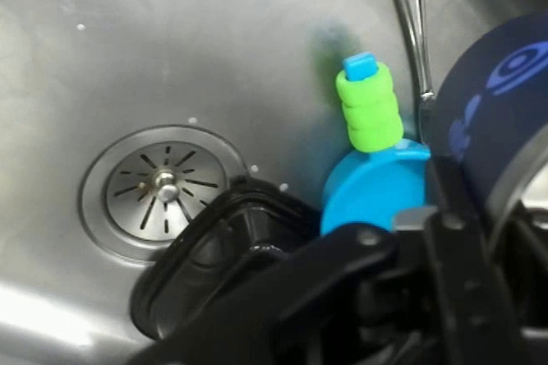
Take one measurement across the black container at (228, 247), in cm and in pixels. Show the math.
Actual size ≈ 13.8 cm
Opposite edges: (130, 304), (291, 196)
Size in the image = √((291 − 130)² + (304 − 196)²) = 194 px
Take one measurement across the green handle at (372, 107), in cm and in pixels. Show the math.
Actual size ≈ 3.4 cm
Opposite edges: (344, 115), (397, 101)
Size in the image = √((397 − 344)² + (115 − 101)²) = 55 px
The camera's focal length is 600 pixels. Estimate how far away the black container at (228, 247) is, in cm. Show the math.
Depth = focal length × actual size / size in the image = 600 × 13.8 / 194 = 42.7 cm
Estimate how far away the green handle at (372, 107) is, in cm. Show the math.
Depth = focal length × actual size / size in the image = 600 × 3.4 / 55 = 37.1 cm
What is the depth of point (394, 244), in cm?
12.3
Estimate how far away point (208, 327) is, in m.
0.094
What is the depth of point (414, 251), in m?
0.126
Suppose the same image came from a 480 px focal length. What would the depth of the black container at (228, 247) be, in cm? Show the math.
Depth = focal length × actual size / size in the image = 480 × 13.8 / 194 = 34.1 cm
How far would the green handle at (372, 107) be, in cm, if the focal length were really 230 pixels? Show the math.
Depth = focal length × actual size / size in the image = 230 × 3.4 / 55 = 14.2 cm
